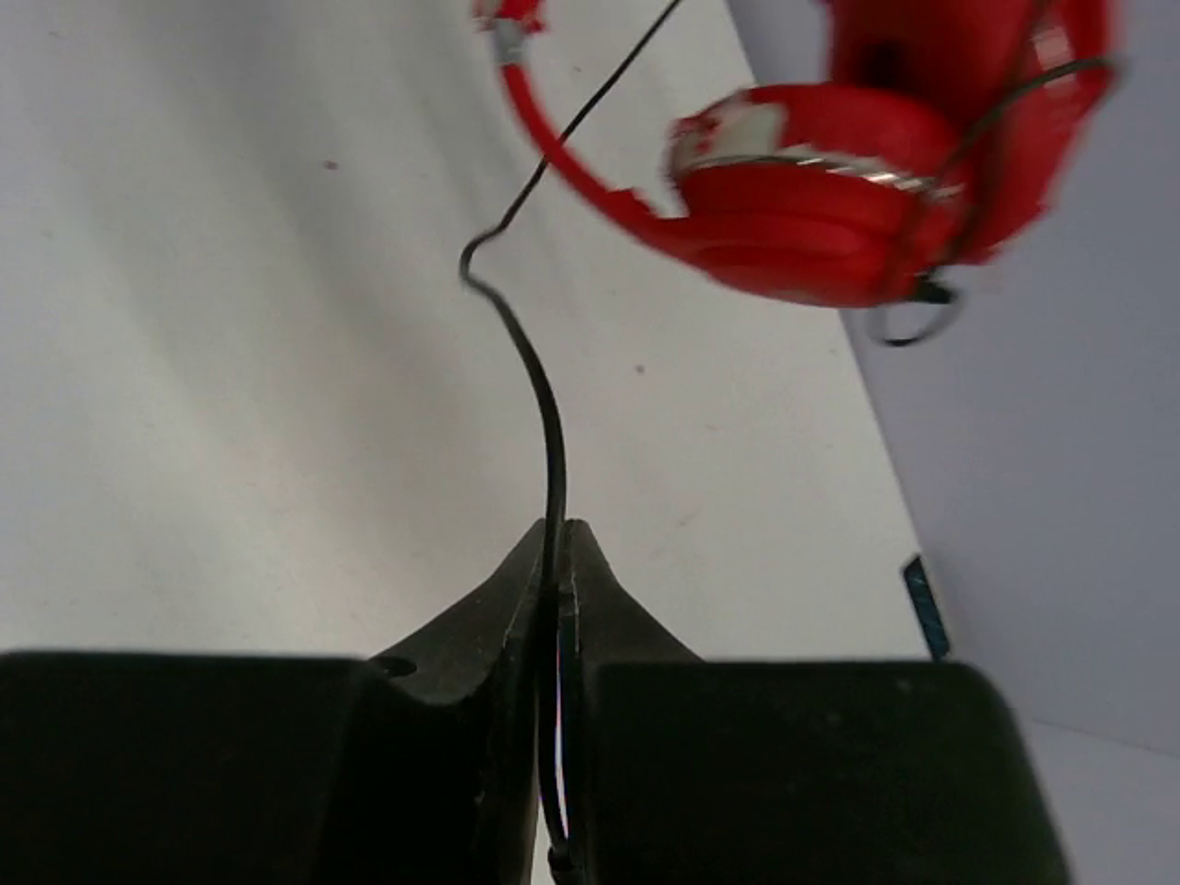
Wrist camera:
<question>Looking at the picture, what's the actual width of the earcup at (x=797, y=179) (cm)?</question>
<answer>About 8.1 cm</answer>
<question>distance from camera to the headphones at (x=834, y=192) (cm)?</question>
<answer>About 19.2 cm</answer>
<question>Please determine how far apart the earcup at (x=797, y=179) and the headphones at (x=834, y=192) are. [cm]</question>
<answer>About 1.0 cm</answer>
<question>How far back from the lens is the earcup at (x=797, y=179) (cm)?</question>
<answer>About 19.2 cm</answer>
